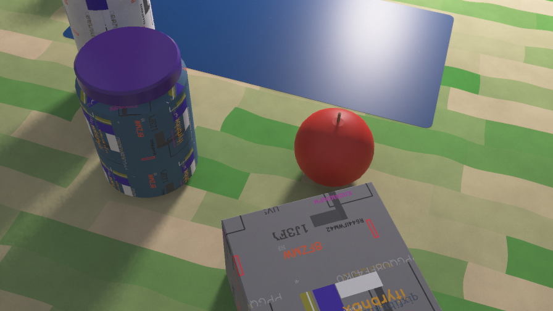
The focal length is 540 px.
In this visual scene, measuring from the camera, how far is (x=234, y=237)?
0.371 m

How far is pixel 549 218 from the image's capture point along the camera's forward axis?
19.07 inches

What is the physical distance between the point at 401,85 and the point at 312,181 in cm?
16.8

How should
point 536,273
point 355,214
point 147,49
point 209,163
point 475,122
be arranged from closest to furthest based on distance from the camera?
1. point 355,214
2. point 147,49
3. point 536,273
4. point 209,163
5. point 475,122

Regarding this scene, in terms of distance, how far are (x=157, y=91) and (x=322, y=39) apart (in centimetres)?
29.2

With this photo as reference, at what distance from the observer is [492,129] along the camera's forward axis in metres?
0.553

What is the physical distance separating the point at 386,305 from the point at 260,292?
0.263ft

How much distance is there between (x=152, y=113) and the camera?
15.97 inches

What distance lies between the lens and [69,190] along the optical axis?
0.488 metres

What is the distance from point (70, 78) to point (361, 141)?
326 mm

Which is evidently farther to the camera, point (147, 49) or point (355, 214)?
point (147, 49)

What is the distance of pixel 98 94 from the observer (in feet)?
1.284

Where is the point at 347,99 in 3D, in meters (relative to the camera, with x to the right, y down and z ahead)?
(0.076, -0.059, 0.574)

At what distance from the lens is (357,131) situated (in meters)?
0.460

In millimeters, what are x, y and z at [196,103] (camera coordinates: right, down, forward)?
(-83, -54, 564)

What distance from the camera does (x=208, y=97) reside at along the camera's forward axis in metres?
0.570

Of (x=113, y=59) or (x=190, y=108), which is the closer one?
(x=113, y=59)

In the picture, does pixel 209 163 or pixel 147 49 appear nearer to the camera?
pixel 147 49

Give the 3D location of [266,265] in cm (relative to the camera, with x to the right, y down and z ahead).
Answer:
(-0.6, 7.3, 35.9)

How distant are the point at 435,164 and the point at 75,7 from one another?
1.168 ft

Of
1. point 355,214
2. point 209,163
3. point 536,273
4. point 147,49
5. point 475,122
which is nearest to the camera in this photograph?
point 355,214

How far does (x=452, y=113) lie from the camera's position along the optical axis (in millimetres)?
565

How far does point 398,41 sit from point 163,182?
33.6cm
